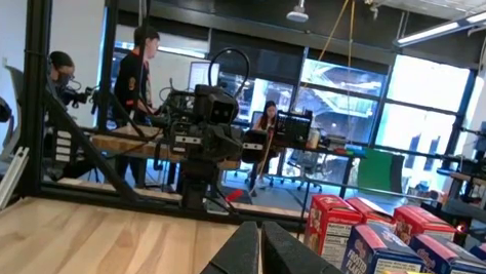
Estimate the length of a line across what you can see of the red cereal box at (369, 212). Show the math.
True span ≈ 6.5 cm
Edges: (346, 201), (395, 226)
Apparent span = sqrt((395 - 346)^2 + (226 - 201)^2) = 55 px
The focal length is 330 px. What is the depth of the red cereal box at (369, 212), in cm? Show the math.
Depth = focal length * true span / apparent span = 330 * 6.5 / 55 = 39.0 cm
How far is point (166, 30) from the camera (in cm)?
421.9
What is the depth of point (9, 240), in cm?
51.8
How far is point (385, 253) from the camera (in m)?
0.276
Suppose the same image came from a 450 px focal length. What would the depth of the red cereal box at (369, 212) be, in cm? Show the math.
Depth = focal length * true span / apparent span = 450 * 6.5 / 55 = 53.2 cm
